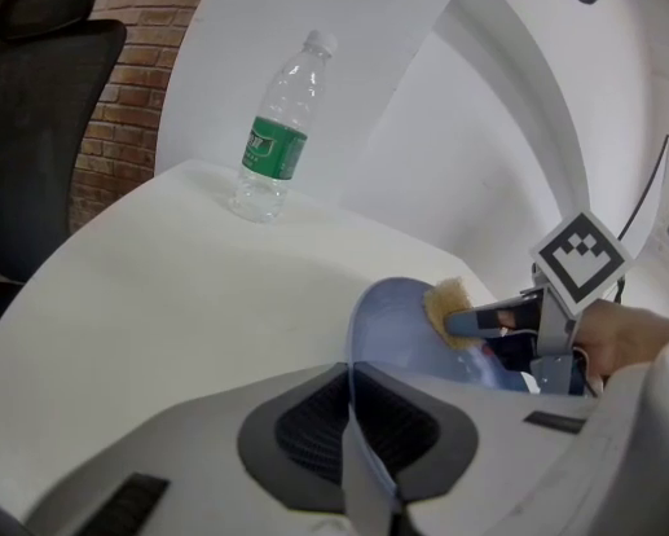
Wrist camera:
Prompt: If you measured from the camera, would the plate or the spot at [392, 119] be closer?
Response: the plate

Prompt: Find a sponge. Give the pixel, then the depth in cm.
Response: [444, 308], 19.9 centimeters

Prompt: Point to the bottle, then give the depth in cm.
Response: [278, 136], 17.9 centimeters

